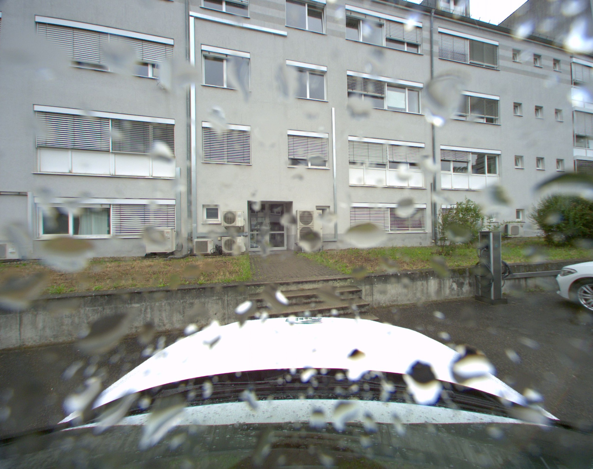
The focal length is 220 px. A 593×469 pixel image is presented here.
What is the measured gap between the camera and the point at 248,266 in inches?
202

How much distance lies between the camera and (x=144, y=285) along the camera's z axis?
3.83 metres

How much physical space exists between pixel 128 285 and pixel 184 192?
5.62m

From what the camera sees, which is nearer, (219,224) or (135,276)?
(135,276)

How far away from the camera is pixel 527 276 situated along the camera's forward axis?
17.7 ft

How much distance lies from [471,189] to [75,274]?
16.1 meters

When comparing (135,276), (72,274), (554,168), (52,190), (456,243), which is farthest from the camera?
(554,168)

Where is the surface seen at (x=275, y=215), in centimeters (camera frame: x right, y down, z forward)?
(-171, -120, 1514)

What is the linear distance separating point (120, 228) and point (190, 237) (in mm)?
2424

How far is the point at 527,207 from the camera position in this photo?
509 inches

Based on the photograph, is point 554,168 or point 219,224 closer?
point 219,224

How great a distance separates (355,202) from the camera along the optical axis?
10.3m

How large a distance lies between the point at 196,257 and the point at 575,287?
9.65m

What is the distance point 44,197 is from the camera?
25.1 ft

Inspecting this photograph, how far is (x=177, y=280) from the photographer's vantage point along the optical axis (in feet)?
13.1

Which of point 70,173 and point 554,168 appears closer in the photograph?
point 70,173

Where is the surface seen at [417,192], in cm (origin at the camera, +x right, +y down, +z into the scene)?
(590, -200, 1117)

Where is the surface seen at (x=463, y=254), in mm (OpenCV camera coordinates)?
(5106, 673, 6975)

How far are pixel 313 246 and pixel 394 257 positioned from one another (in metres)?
3.85

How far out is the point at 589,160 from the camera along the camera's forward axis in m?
14.2

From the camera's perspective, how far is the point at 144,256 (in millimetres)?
8196

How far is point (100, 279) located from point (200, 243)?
4172 millimetres

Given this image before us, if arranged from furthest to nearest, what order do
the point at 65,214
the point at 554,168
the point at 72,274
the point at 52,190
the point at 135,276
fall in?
the point at 554,168 > the point at 65,214 > the point at 52,190 > the point at 72,274 > the point at 135,276
